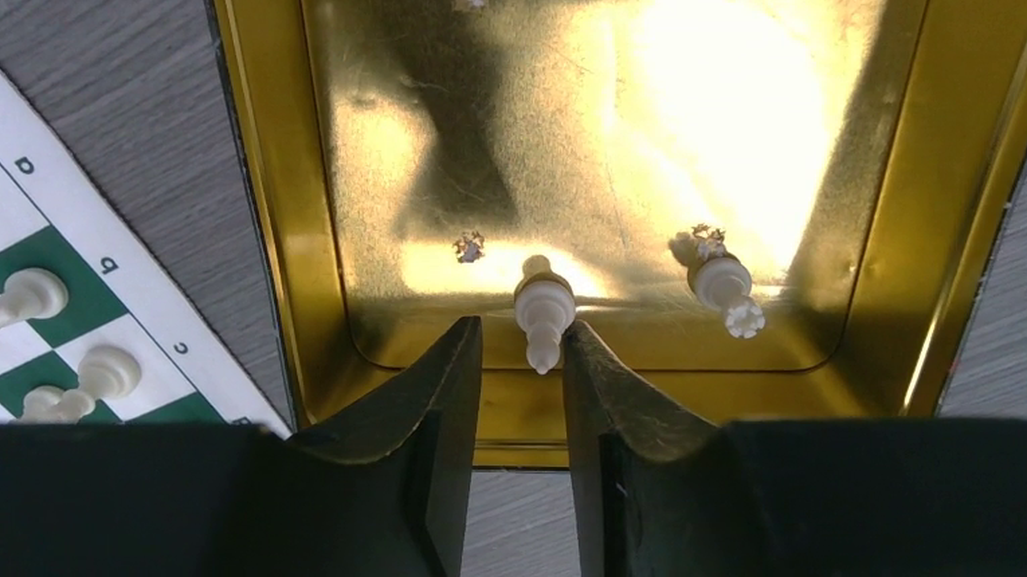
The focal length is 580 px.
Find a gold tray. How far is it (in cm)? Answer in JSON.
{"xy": [791, 99], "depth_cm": 16.6}
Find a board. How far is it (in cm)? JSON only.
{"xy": [44, 224], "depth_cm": 18.8}
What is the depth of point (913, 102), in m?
0.16
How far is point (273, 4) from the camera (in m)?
0.14
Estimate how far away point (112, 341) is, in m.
0.21
